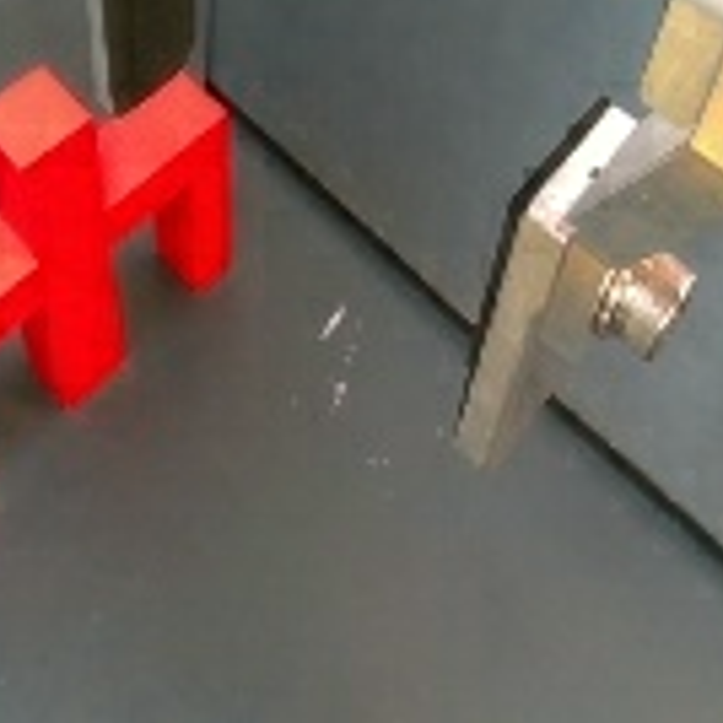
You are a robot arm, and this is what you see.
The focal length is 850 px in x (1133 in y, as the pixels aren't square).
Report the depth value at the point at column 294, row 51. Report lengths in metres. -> About 0.420m from the camera.
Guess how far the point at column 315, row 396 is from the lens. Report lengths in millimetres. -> Estimated at 360mm.
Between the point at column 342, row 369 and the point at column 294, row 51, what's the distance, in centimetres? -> Looks like 13.1cm.
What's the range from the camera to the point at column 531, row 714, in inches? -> Its depth is about 12.0in.
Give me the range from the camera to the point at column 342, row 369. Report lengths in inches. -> Close to 14.5in.
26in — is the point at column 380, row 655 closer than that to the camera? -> yes
